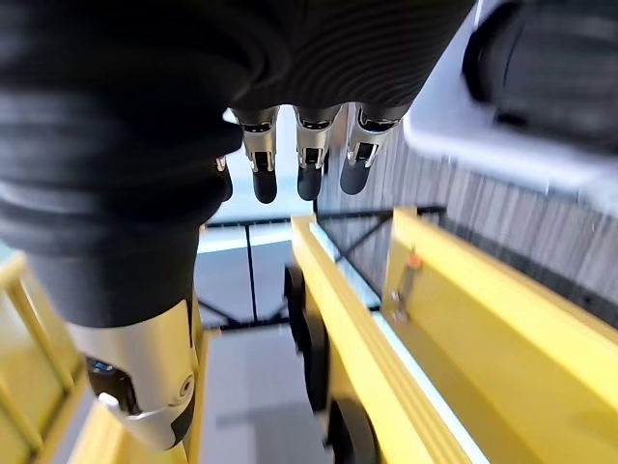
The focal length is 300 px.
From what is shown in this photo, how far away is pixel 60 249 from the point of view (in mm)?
52

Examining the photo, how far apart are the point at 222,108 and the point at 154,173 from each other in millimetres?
18

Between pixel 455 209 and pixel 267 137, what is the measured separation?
97.7 cm

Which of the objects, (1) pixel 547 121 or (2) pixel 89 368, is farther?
(1) pixel 547 121

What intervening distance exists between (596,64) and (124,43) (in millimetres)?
459

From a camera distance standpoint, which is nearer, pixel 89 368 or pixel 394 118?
pixel 89 368

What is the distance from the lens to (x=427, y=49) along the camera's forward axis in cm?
7.1

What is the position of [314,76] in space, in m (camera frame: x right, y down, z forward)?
(0.005, -0.042, 0.076)

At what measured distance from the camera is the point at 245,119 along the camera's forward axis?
0.403 feet

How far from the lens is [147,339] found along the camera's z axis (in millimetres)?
68

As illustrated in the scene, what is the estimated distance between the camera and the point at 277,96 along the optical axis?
8.2cm

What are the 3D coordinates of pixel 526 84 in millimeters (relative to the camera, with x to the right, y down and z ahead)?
(293, -205, 384)

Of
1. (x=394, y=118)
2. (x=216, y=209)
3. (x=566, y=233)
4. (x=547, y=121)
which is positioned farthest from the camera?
(x=566, y=233)

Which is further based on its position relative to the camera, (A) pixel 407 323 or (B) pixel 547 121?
(A) pixel 407 323

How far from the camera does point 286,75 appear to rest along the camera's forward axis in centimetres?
7.4

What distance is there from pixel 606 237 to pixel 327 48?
2.657 ft

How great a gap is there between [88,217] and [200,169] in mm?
21

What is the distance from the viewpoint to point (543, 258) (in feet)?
2.387

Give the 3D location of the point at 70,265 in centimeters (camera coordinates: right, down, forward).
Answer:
(-4.0, 0.3, 5.5)

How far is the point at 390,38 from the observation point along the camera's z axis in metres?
0.066

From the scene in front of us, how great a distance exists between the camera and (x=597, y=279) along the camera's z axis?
0.623 metres

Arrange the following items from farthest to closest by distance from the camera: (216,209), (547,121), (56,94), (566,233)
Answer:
(566,233) → (547,121) → (216,209) → (56,94)

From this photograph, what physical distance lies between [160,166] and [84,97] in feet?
0.045
